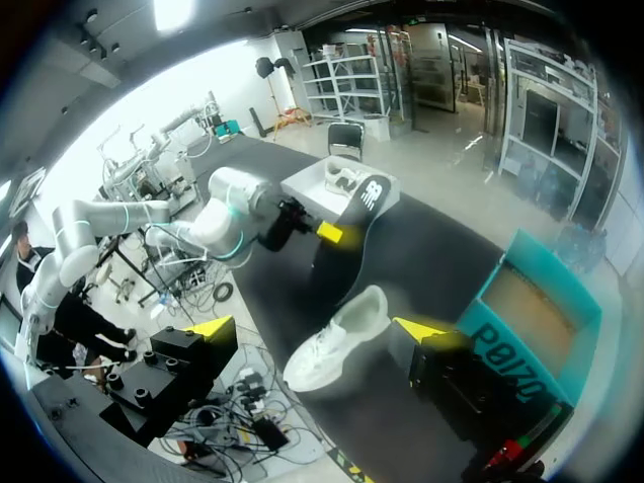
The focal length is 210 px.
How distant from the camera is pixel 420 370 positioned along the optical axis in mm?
69

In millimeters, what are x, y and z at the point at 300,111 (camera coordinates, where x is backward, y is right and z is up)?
(-4501, -509, 3147)

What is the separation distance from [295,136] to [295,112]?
1064 millimetres

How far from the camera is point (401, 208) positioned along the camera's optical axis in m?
0.741

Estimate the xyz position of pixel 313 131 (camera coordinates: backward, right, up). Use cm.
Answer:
(-401.8, -16.7, 228.4)

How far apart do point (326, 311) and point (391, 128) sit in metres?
3.378

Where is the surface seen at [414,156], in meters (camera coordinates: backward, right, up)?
(-2.532, 1.252, 1.144)

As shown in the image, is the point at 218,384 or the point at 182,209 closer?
the point at 218,384

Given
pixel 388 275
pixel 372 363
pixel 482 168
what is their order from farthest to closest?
1. pixel 482 168
2. pixel 388 275
3. pixel 372 363

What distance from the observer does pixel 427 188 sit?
2027 millimetres

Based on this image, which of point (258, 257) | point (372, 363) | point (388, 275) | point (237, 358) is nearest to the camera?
point (372, 363)

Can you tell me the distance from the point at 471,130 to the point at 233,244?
449.9cm

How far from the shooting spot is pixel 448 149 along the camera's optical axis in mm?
2550

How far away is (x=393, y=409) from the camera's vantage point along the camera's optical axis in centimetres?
32.9

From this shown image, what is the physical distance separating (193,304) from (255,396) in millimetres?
1078

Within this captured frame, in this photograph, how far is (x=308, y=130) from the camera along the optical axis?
163.73 inches

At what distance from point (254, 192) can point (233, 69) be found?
4.792m

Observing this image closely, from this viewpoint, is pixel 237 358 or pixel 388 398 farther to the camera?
pixel 237 358

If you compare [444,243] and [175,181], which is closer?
[444,243]

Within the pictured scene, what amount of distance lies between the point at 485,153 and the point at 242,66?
15.629ft

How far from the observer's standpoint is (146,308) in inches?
65.08

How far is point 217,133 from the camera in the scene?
237.2 centimetres

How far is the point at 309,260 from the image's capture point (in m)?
0.662
